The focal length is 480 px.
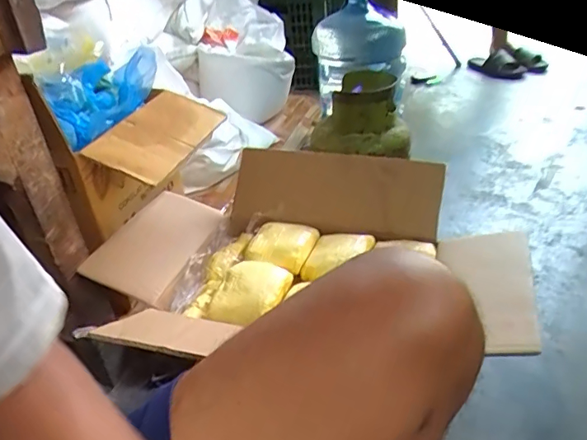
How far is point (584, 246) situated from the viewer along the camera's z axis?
1.041 metres

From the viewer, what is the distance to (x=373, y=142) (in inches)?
53.89

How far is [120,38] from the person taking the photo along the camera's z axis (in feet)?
4.348

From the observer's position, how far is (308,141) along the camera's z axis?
1502mm

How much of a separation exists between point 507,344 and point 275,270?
30.8cm

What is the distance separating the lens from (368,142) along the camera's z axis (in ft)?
4.543

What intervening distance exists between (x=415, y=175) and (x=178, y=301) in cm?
42.6

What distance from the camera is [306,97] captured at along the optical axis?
7.289 feet

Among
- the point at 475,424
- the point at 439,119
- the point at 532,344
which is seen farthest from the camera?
the point at 439,119

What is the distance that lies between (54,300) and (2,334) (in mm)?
40

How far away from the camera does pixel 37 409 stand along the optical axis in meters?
0.279

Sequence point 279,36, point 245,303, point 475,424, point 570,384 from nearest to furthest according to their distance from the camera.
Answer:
point 245,303, point 475,424, point 570,384, point 279,36

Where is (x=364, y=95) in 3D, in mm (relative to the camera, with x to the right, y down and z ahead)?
(176, -306, 1178)

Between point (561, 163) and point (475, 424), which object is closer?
point (475, 424)

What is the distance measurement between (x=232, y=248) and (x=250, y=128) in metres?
0.867

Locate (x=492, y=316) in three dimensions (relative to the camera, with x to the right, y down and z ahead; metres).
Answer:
(0.230, 0.112, 0.552)

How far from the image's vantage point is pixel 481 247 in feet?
2.134

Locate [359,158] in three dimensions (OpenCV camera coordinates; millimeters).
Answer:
(113, -105, 814)

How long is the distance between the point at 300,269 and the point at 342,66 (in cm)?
101.6

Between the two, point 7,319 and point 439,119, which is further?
point 439,119

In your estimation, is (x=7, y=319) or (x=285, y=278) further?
(x=285, y=278)

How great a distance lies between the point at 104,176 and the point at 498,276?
60.2 cm

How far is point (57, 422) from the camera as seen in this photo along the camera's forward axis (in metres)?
0.274
